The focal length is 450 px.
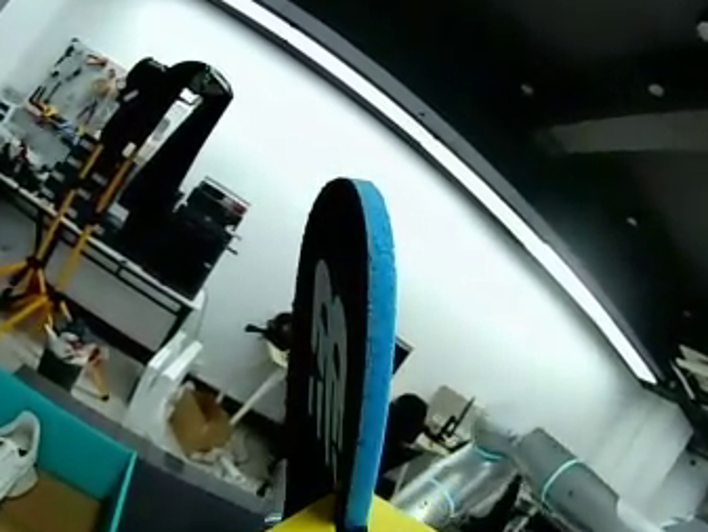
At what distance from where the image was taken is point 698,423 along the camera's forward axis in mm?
3849

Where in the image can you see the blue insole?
(341, 339)

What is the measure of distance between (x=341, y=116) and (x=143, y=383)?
2238 mm

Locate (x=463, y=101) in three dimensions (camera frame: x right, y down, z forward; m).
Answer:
(0.773, -1.195, 2.984)

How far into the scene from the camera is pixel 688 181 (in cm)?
245.4

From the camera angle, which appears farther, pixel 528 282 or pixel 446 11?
pixel 528 282

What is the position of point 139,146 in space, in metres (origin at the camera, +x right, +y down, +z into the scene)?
(-1.055, -0.625, 1.982)

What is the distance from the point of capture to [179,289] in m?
2.526

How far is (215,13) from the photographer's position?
2820mm

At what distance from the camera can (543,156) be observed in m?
3.181

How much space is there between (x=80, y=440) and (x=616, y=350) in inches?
192.85

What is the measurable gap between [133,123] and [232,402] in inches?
83.39

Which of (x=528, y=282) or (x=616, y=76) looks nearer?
(x=616, y=76)

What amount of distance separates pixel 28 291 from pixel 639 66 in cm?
381.7

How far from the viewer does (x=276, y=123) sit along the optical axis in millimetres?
3014

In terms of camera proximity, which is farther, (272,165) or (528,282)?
(528,282)

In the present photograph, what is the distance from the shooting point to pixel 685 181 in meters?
2.476

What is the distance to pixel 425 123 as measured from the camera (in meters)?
2.877
